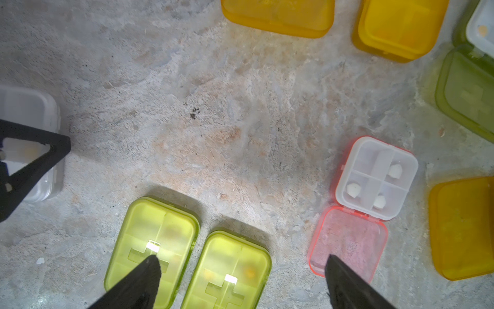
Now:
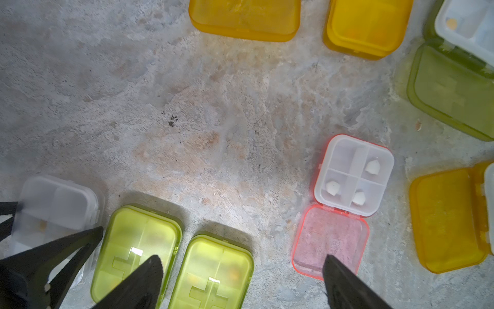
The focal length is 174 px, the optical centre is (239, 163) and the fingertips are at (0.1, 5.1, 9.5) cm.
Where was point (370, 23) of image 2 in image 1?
[404, 24]
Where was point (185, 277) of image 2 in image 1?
[202, 273]
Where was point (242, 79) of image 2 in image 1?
[268, 75]
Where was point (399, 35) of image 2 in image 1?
[431, 38]
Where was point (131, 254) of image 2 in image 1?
[148, 247]
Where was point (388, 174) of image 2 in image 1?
[411, 179]
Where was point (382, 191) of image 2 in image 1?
[404, 195]
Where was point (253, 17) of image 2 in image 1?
[284, 10]
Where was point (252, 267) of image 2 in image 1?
[269, 266]
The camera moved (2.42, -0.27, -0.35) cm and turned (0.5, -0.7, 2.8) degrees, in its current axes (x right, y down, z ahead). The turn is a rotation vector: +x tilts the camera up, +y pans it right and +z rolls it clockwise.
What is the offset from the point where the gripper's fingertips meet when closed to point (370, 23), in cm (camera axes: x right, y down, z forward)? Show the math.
In image 1: (404, 24)
Lens distortion: small
Without the rotation = (404, 24) rotated by (-0.5, 0.7, -2.8) degrees = (400, 17)
Disparity in x = 400 - 370 = 30 px
Pixels from centre = 400 - 239 = 161 px
Depth = (focal length × move right - pixels from centre × move ahead) / disparity = (174 × 2.42 - 161 × (-0.35)) / 30 = (421.08 - (-56.35)) / 30 = 477.43 / 30 = 15.9 cm
Right of the camera ≈ 12.1 cm
Down from the camera ≈ -12.0 cm
From the fingertips = (right, down, depth) - fingertips = (12.1, -12.0, 15.9) - (0.1, 5.1, 9.5) = (12.0, -17.1, 6.4) cm
Between the fingers? no
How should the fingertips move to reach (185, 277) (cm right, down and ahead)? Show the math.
In image 1: (202, 273)
Lens distortion: small
Without the rotation = (202, 273) rotated by (-0.5, 0.7, -2.8) degrees = (209, 277)
Disparity in x = 209 - 185 = 24 px
Pixels from centre = 209 - 239 = -30 px
Depth = (focal length × move right - pixels from centre × move ahead) / disparity = (174 × 2.42 - (-30) × (-0.35)) / 24 = (421.08 - 10.5) / 24 = 410.58 / 24 = 17.1 cm
Right of the camera ≈ -5.3 cm
Down from the camera ≈ 10.4 cm
From the fingertips = (right, down, depth) - fingertips = (-5.3, 10.4, 17.1) - (0.1, 5.1, 9.5) = (-5.4, 5.3, 7.6) cm
Between the fingers? no
